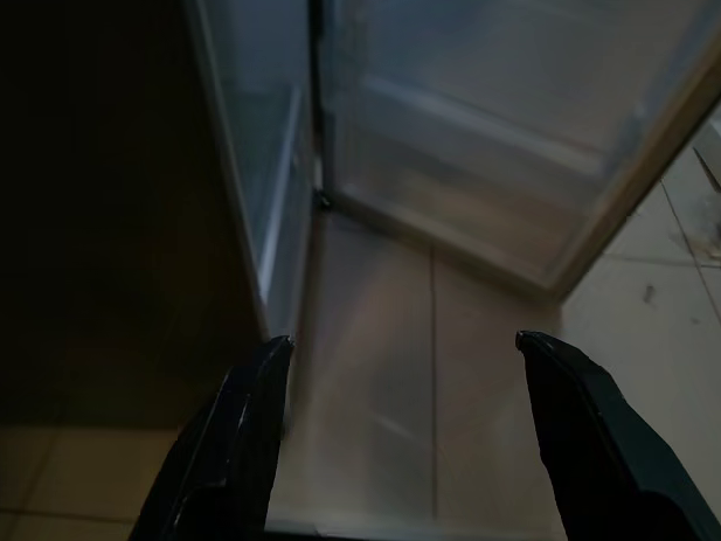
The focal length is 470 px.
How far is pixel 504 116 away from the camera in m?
0.705

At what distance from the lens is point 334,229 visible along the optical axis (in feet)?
3.400

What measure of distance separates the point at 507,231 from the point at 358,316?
323 millimetres

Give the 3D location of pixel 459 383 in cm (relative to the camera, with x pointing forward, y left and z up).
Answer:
(85.1, -17.8, -20.4)

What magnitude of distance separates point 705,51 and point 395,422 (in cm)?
66.0

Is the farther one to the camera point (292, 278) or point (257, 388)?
point (292, 278)

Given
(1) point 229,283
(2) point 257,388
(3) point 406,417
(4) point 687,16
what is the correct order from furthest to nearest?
(3) point 406,417
(4) point 687,16
(1) point 229,283
(2) point 257,388

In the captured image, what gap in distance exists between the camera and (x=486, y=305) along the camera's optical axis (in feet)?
3.090

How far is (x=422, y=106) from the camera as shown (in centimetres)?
76.8

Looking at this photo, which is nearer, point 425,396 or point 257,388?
point 257,388

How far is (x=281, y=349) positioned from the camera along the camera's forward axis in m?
0.108

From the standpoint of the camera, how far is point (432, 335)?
899 millimetres

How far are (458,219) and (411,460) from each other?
45.1 cm

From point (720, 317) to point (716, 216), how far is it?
0.288m

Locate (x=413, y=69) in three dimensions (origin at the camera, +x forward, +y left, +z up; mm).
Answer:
(729, -81, 312)

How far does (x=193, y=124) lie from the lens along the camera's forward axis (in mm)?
263

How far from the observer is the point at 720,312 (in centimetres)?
96.8

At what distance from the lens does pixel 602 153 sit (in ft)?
2.173

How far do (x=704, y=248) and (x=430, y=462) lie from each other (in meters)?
0.816

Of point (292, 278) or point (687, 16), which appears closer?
point (687, 16)

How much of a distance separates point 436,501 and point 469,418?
14.9 centimetres

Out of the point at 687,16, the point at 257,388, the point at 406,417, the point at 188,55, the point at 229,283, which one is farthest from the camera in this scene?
the point at 406,417

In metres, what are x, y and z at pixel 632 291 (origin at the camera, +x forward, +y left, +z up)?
(0.986, -0.572, -0.044)
